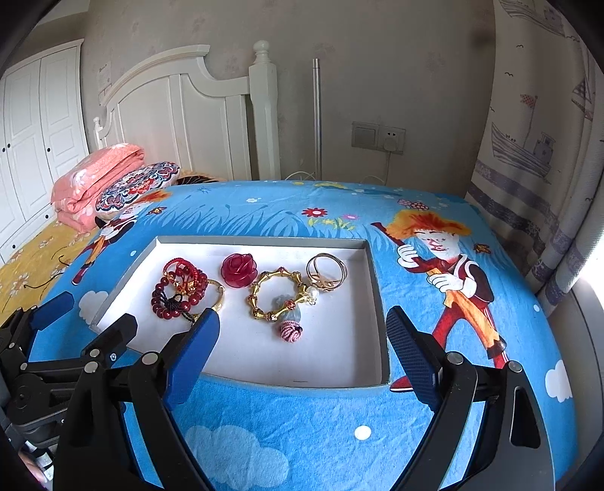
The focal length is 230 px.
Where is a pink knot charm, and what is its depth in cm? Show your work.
Position in the image: (290, 329)
Edge pixels: (279, 327), (301, 334)
Size in the image = √((301 − 279)² + (334 − 327)²) = 23 px
Real size ≈ 2.0 cm
Distance = focal length × real size / size in the image = 230 × 2.0 / 23 = 20.0 cm
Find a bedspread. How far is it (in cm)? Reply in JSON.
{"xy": [250, 435], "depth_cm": 13.2}
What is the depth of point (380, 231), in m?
0.34
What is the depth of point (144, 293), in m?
0.24
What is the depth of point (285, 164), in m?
0.85
